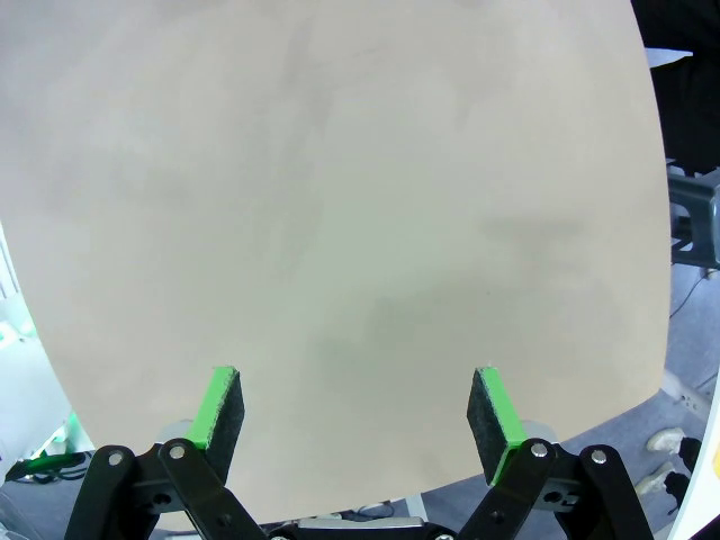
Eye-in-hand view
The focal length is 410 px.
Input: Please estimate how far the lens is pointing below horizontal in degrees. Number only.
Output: 75
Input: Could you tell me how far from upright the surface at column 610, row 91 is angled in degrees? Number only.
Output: 90
